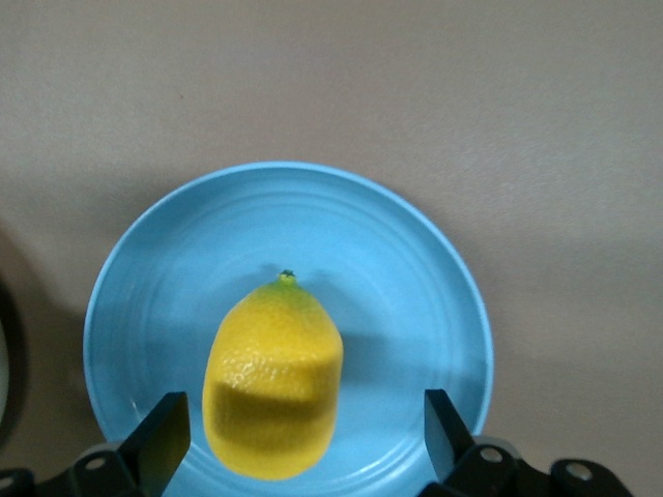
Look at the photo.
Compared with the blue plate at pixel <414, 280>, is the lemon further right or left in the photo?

left

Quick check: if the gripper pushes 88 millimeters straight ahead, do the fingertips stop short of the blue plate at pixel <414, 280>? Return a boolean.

false

